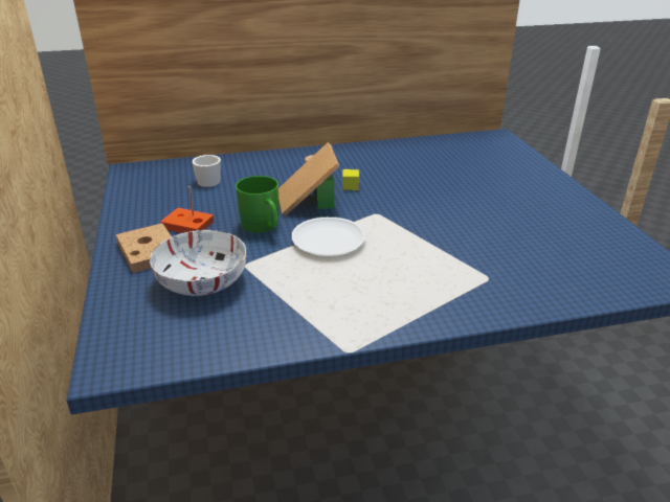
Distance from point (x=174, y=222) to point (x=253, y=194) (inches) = 6.7
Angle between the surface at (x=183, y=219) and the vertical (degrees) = 88
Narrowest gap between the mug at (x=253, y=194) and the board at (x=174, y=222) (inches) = 2.0
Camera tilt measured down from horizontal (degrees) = 32
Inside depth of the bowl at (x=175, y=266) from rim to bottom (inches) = 2.0
